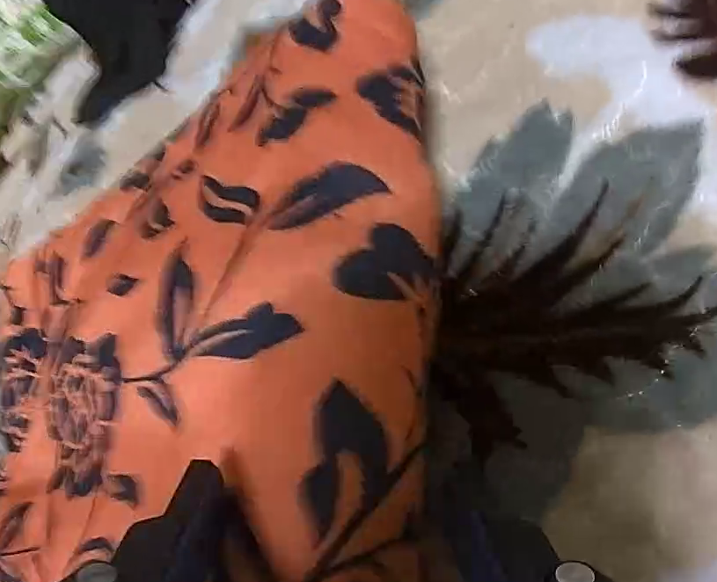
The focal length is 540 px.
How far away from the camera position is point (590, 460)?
0.127 m

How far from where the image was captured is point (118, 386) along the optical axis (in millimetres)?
168

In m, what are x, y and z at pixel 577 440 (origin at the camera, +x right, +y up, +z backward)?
(0.058, -0.038, -0.131)

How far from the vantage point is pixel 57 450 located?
189 millimetres

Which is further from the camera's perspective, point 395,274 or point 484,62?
point 484,62

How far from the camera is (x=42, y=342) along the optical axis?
22.5 cm

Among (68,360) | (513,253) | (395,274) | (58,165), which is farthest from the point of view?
(58,165)

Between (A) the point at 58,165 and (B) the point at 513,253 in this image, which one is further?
(A) the point at 58,165

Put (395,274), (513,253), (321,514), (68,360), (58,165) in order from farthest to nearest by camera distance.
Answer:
(58,165)
(68,360)
(513,253)
(395,274)
(321,514)

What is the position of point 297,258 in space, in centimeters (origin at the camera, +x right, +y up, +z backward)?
(-1.6, 0.8, -13.9)

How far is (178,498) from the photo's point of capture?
100 millimetres

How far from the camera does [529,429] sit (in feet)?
0.460

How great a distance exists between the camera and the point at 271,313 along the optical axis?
13.6 cm

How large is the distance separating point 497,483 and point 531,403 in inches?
0.95

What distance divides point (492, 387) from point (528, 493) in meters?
0.033

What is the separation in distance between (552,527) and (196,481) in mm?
91

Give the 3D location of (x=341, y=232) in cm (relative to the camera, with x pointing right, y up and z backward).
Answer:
(-0.4, 1.5, -13.7)

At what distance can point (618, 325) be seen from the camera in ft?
0.444

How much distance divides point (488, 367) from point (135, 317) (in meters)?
0.116

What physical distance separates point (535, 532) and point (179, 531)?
0.064 m

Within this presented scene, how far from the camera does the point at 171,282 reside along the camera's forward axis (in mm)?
167

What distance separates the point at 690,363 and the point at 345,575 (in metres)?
0.099
